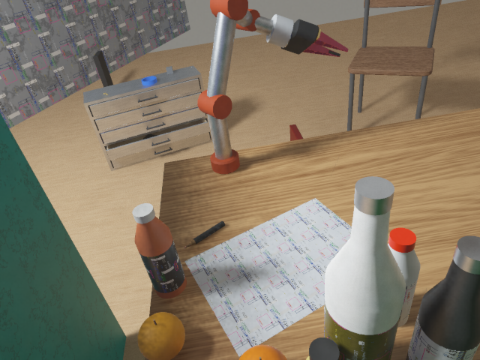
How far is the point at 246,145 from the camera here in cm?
243.1

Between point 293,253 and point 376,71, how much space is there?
1687 mm

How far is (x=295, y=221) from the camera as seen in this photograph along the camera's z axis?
2.313ft

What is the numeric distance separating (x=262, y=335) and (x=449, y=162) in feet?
1.879

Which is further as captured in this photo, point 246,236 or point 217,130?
point 217,130

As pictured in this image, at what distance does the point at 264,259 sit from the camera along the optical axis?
2.090ft

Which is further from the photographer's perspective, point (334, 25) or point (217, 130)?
point (334, 25)

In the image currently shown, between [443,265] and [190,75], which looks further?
[190,75]

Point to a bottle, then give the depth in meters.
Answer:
[365,280], 0.322 meters

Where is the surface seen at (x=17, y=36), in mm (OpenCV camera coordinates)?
(-1933, -1248, 3135)

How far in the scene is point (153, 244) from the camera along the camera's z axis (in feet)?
1.729

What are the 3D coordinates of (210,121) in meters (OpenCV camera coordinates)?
(-0.066, -0.130, 0.806)

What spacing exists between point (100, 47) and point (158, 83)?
2.196m

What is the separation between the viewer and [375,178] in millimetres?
300

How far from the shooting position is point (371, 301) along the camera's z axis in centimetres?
32.5

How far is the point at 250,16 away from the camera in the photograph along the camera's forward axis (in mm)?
900

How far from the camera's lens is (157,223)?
53.0 cm

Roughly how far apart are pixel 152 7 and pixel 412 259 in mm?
4927
